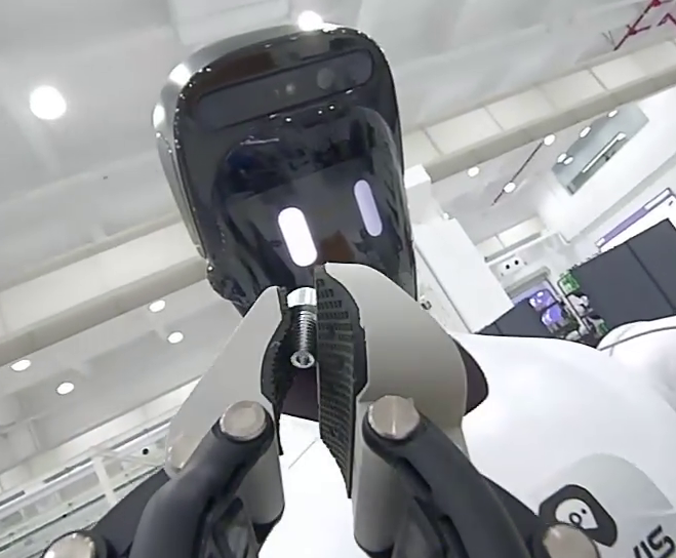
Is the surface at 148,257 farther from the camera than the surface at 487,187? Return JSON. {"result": false}
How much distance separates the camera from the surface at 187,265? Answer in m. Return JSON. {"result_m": 4.33}
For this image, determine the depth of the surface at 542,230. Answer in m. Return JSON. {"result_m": 6.09}
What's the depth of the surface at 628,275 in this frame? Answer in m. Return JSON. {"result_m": 3.24}
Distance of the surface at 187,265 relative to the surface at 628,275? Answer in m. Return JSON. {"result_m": 3.47}
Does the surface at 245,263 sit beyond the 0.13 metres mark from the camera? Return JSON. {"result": true}
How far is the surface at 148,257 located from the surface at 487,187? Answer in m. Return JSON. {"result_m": 4.13}
